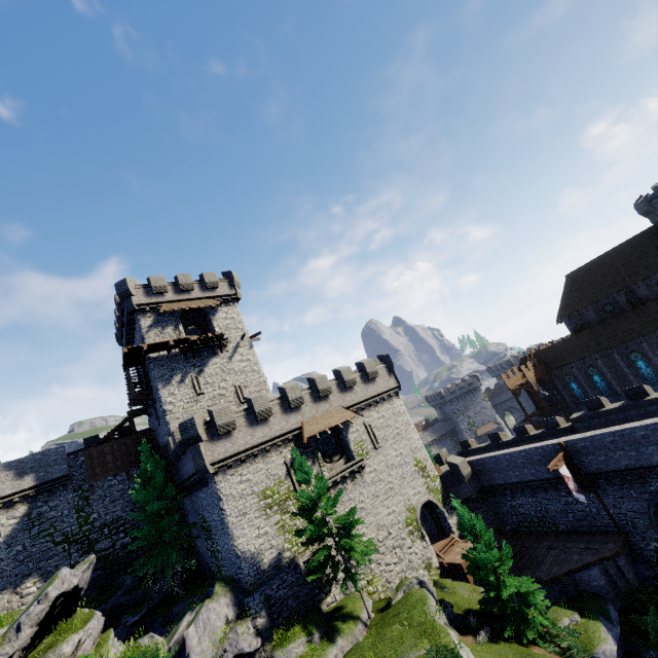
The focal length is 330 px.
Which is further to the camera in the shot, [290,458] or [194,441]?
[290,458]

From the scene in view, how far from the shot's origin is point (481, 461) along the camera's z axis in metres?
31.6

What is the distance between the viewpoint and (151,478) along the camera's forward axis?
89.9 feet

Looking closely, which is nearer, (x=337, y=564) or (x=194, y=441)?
(x=337, y=564)

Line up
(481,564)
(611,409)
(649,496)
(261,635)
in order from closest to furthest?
(261,635), (481,564), (649,496), (611,409)

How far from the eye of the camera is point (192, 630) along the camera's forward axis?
18531 mm

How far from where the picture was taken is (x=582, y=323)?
46.9 m

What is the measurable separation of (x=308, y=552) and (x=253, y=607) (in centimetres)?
479

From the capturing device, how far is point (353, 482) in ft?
88.9

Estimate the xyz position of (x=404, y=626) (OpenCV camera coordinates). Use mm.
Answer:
(4152, 16355, 18078)

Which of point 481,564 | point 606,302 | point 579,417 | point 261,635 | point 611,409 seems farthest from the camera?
point 606,302

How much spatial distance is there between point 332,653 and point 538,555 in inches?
714

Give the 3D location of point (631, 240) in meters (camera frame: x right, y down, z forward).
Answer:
(40.09, -11.78, 43.56)

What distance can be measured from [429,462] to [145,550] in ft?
88.1

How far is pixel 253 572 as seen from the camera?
68.8ft

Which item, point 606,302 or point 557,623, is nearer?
point 557,623

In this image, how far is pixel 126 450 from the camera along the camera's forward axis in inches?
1242

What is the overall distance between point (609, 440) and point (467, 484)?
12419 millimetres

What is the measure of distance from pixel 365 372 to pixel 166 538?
2099cm

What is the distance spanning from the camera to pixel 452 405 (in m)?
79.1

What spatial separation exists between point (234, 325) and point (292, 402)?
12.2 metres

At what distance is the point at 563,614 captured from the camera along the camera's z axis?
19.9 metres

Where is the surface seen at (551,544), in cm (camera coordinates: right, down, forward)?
(1780, 1723, 2631)
